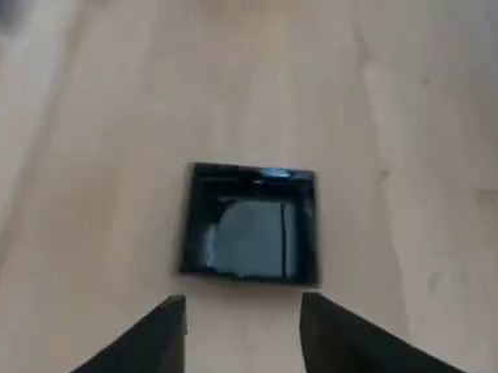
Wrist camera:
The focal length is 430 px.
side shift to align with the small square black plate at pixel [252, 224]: 1.4 centimeters to the right
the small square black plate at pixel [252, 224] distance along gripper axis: 9.0 centimeters
